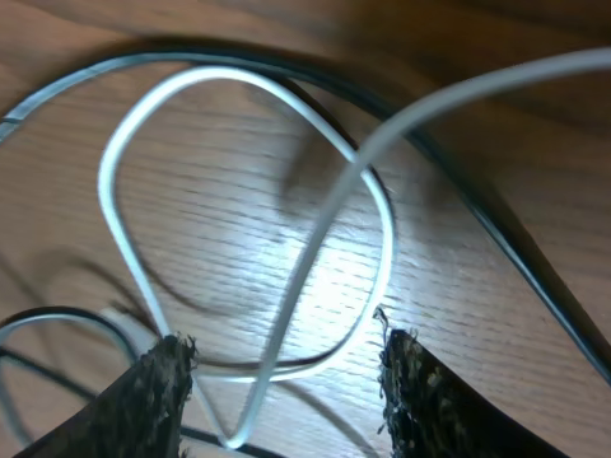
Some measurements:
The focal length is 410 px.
The spot at pixel <344, 272> sits 13.0cm from the camera.
The distance between the camera and the spot at pixel <97, 162> comes out to 13.3cm.
The distance from the camera to the spot at pixel <209, 262> exceeds that to the spot at pixel <470, 80> by 3.8cm.
The distance from the camera to the spot at pixel <99, 197> is 13.8cm.
The spot at pixel <476, 358> is at a depth of 13.2cm.
The z-distance from the camera to the spot at pixel <535, 342> is 12.6cm.
The straight-line distance between the spot at pixel <535, 342> and the spot at pixel <209, 262> is 10.3cm.
